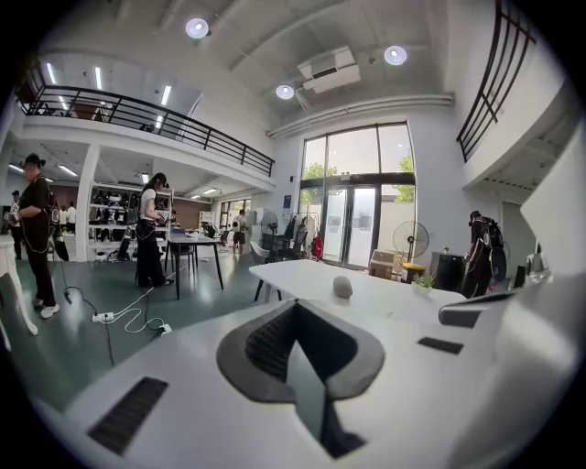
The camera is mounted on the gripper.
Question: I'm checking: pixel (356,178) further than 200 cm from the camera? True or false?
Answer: true

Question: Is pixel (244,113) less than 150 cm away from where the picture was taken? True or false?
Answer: false

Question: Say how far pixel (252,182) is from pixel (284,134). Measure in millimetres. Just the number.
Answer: 2282

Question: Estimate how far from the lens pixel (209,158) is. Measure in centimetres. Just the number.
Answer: 274.8

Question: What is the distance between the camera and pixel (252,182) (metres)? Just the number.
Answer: 3.982

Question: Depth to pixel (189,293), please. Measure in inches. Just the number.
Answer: 57.0

